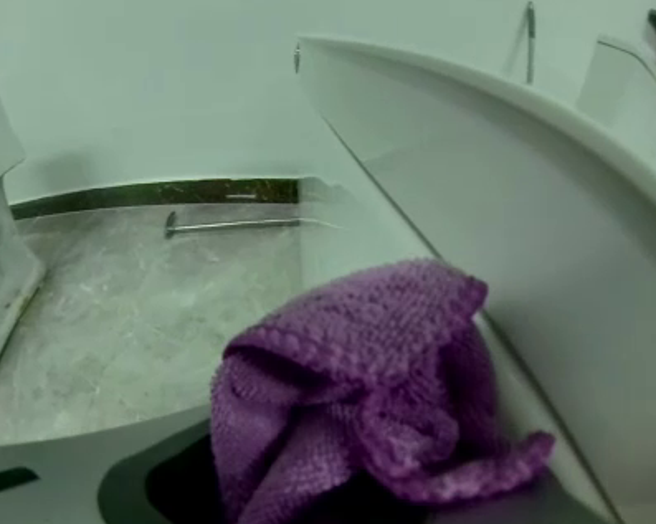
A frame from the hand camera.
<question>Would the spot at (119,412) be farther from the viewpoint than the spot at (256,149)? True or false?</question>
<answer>false</answer>
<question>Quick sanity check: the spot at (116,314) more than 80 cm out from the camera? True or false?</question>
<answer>false</answer>
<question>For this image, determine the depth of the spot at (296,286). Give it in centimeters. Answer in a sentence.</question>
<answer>The distance from the camera to the spot at (296,286) comes out to 63.6 cm.</answer>
